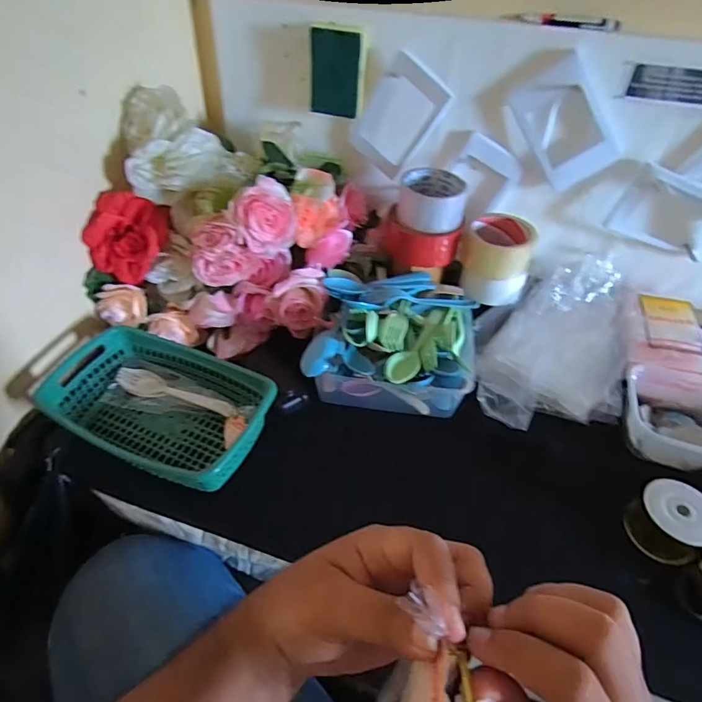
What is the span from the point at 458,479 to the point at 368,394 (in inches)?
5.83

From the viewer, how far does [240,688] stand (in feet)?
0.886

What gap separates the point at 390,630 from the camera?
0.691 feet

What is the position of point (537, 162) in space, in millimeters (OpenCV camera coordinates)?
(250, -252, 627)

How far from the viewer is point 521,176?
0.646m

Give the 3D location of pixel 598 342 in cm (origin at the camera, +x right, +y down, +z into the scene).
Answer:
(33.5, -1.2, 63.5)

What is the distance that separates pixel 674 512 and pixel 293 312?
1.528 ft

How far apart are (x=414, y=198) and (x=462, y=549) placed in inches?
19.07

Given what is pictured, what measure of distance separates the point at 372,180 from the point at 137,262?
0.354 meters

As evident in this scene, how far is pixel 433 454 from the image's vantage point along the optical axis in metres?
0.564

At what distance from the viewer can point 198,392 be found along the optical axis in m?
0.592

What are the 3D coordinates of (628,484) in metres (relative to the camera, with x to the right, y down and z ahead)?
(0.322, 0.154, 0.544)

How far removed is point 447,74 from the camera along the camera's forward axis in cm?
60.1

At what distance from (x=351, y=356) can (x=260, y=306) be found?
160 millimetres

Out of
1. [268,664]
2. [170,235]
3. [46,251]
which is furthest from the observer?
[170,235]

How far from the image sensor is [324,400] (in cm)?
60.2

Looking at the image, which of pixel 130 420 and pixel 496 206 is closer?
pixel 130 420

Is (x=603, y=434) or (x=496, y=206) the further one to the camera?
(x=496, y=206)

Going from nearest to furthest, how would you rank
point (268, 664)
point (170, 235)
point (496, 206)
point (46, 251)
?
1. point (268, 664)
2. point (46, 251)
3. point (170, 235)
4. point (496, 206)

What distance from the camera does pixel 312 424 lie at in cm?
58.0

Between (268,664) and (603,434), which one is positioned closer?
(268,664)

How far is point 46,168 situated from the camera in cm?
52.6

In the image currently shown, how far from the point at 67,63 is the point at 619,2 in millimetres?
686
